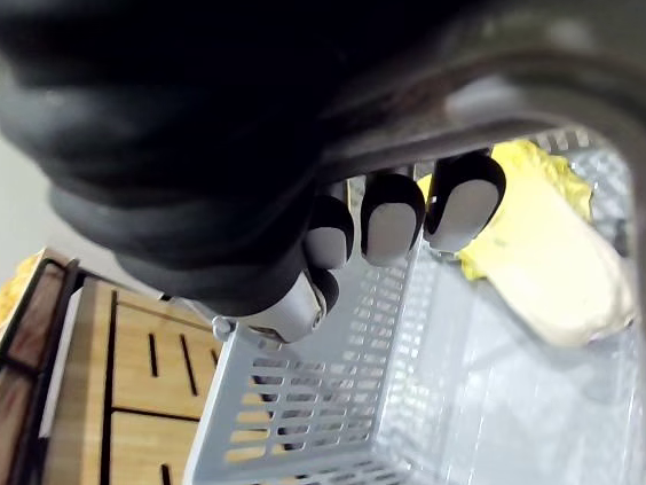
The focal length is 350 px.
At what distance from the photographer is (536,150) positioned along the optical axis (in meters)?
0.252

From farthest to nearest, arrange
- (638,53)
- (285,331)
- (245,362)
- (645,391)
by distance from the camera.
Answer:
(245,362) > (285,331) > (645,391) > (638,53)

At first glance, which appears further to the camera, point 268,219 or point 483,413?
point 483,413

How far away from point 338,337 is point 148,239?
0.254 meters

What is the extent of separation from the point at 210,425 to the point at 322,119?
0.227 m

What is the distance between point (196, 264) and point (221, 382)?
0.188 meters

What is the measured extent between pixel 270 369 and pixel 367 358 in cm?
10.4

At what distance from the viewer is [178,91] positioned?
4.6 centimetres

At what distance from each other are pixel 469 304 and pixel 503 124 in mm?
282

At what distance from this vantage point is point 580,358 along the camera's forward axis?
0.787 ft

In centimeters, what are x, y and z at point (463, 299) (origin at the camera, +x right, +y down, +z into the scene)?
(13.0, 5.3, 31.8)

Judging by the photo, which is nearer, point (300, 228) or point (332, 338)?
point (300, 228)

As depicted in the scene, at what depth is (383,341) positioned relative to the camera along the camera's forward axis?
1.078 ft

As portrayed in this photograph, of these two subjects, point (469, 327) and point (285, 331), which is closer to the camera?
point (285, 331)

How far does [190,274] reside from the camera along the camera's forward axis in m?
0.070

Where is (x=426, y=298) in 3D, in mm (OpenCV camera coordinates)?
(102, 56, 338)

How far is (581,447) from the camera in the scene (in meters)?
0.214

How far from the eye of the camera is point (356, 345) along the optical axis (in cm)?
30.8

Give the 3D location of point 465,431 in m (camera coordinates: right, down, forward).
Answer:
(0.119, 0.158, 0.279)

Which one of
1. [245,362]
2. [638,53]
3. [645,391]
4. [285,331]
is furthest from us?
[245,362]

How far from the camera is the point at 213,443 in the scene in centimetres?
22.4

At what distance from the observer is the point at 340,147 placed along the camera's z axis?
7.2cm
